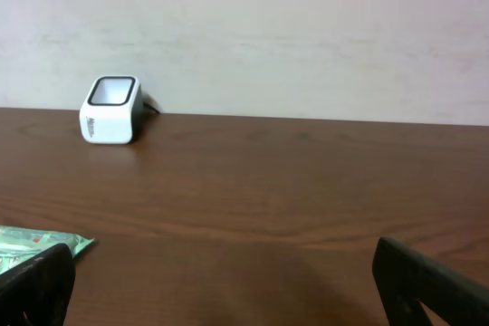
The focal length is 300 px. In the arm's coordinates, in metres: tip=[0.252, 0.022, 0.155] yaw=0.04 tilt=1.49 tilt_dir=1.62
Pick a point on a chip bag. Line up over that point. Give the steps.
Chip bag: pixel (2, 245)
Where the gripper would land: below the image
Error right in the image ≈ -0.206 m
Error up in the image ≈ 0.131 m
Image right, in the arm's axes = (cos(yaw), sin(yaw)) = (cos(0.04), sin(0.04)) = (0.999, 0.040)
Image up, in the arm's axes = (-sin(yaw), cos(yaw)) = (-0.040, 0.999)
Move = error right * image right + error up * image up = -0.206 * (0.999, 0.040) + 0.131 * (-0.040, 0.999) = (-0.211, 0.123) m
New position = tip + move = (0.252, 0.022) + (-0.211, 0.123) = (0.041, 0.145) m
Length of the move = sqrt((-0.211)^2 + 0.123^2) = 0.244 m
Already lined up (within 0.02 m)? 0.244 >= 0.02, so no
